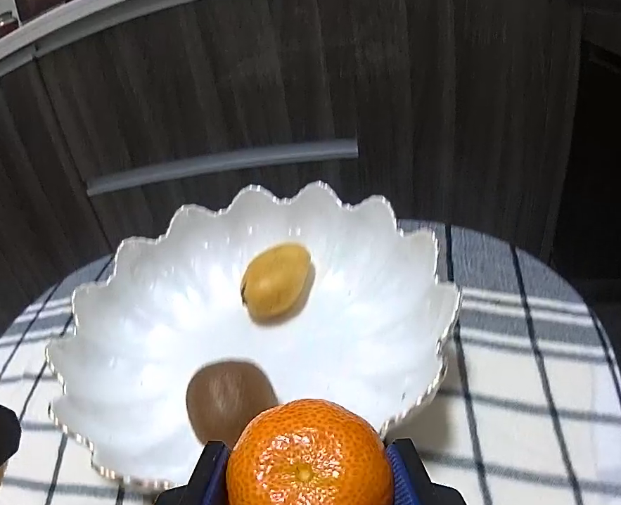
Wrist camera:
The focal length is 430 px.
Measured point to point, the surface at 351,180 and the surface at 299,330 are fifty-five centimetres apart.
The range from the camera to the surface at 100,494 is twenty-four centimetres.
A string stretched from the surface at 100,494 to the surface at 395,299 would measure twenty-five centimetres.
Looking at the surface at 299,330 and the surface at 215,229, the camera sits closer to the surface at 299,330.
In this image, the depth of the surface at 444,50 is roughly sixty-six centimetres.
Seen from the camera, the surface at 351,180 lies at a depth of eighty-three centimetres.
